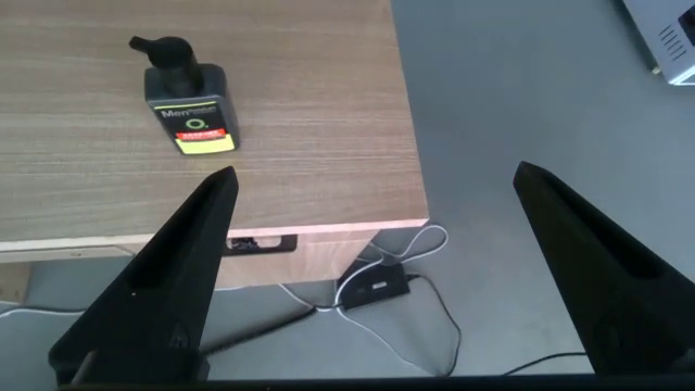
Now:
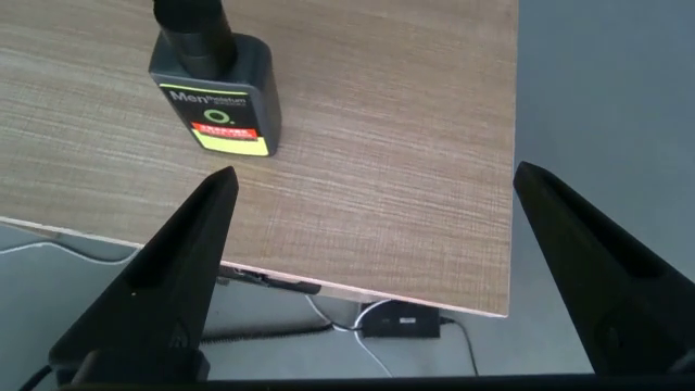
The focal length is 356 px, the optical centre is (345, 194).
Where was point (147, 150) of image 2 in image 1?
[139, 166]
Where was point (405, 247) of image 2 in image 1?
[349, 190]
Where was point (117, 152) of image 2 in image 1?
[116, 172]
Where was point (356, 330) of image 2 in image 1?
[338, 306]
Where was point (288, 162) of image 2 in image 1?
[250, 151]
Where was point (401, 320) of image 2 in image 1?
[374, 287]
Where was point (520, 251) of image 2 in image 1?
[458, 202]
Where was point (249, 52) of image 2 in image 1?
[211, 74]
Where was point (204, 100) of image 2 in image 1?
[186, 113]
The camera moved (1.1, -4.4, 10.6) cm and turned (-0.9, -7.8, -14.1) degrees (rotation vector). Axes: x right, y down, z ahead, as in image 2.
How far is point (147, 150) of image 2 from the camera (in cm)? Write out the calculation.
Match in image 1: (139, 166)
Lens distortion: small
With the camera's turn undone = (139, 166) rotated by (0.9, 7.8, 14.1) degrees = (211, 122)
Disparity in x = 211 - 147 = 64 px
Pixels from centre = 211 - 345 = -134 px
Depth = (focal length × move right - pixels from centre × move ahead) / disparity = (356 × 1.1 - (-134) × 10.6) / 64 = (391.6 - (-1420.4)) / 64 = 1812 / 64 = 28.3 cm
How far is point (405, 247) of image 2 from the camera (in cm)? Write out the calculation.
Match in image 1: (349, 190)
Lens distortion: small
With the camera's turn undone = (349, 190) rotated by (0.9, 7.8, 14.1) degrees = (399, 191)
Disparity in y = 191 - 247 = -56 px
Pixels from centre = 191 - 194 = -3 px
Depth = (focal length × move down - pixels from centre × move ahead) / disparity = (356 × (-4.4) - (-3) × 10.6) / (-56) = (-1566.4 - (-31.8)) / (-56) = -1534.6 / (-56) = 27.4 cm
